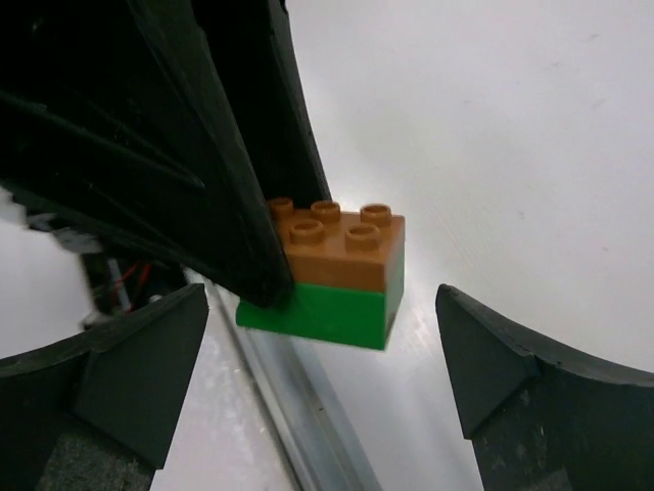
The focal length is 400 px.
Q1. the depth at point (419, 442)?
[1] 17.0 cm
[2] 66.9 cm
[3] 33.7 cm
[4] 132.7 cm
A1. 3

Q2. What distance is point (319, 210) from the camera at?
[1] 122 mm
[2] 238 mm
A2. 1

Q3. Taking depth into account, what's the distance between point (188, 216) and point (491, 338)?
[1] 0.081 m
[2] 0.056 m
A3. 1

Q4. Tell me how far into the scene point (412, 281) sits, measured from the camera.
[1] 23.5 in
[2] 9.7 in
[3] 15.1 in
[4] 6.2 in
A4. 3

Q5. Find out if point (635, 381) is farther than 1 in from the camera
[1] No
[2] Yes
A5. 2

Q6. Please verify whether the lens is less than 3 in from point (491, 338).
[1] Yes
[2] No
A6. 2

